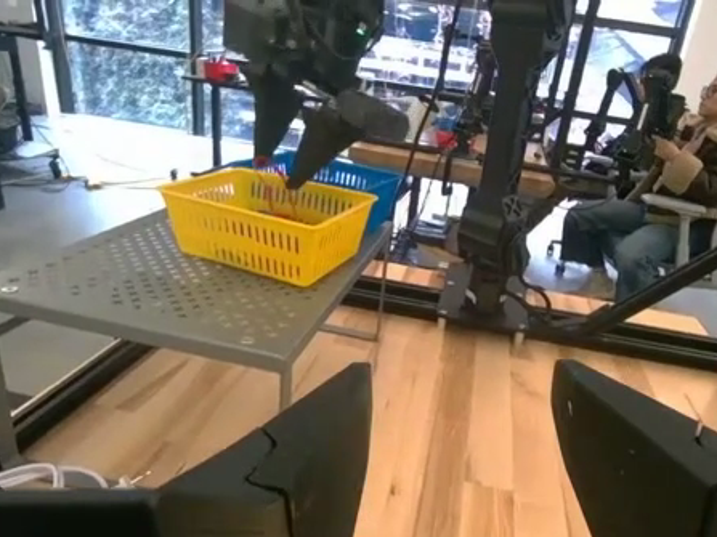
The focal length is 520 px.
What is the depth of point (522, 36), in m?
0.57
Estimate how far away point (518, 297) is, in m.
0.71
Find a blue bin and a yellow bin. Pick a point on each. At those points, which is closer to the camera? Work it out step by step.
Blue bin: pixel (345, 175), depth ~ 55.4 cm
Yellow bin: pixel (228, 233), depth ~ 41.3 cm
Depths: 41.3 < 55.4
Closer to the camera: yellow bin
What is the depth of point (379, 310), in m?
0.70
